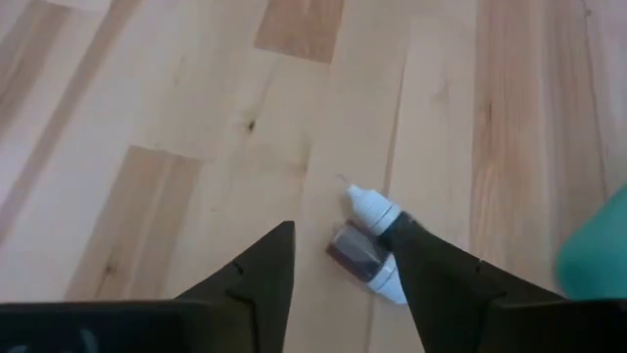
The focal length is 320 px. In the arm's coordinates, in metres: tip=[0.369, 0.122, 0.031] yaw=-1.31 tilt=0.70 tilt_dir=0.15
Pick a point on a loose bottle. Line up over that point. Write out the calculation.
Loose bottle: pixel (361, 256)
Where the gripper would land: (328, 247)
Error right in the picture ≈ 0.014 m
Error up in the picture ≈ -0.005 m
Picture right, in the arm's axes = (cos(yaw), sin(yaw)) = (cos(-1.31), sin(-1.31)) = (0.258, -0.966)
Picture up, in the arm's axes = (-sin(yaw), cos(yaw)) = (0.966, 0.258)
Move = error right × picture right + error up × picture up = 0.014 × (0.258, -0.966) + (-0.005) × (0.966, 0.258) = (-0.001, -0.015) m
Goal = tip + move = (0.369, 0.122) + (-0.001, -0.015) = (0.368, 0.107) m
Length of the move = √((-0.001)² + (-0.015)²) = 0.015 m
Lined up before moving (within 0.02 m)? 0.015 < 0.02, so yes
